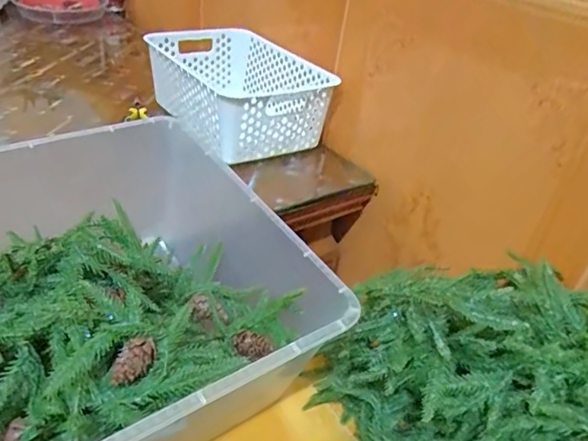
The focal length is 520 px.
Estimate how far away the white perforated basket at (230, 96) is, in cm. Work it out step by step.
Endpoints: (143, 37), (323, 129)
True span ≈ 33.9 cm
Span in the image = sqrt((323 - 143)^2 + (129 - 37)^2) = 202 px
Distance from the camera = focal length * true span / span in the image = 520 * 33.9 / 202 = 87.3 cm
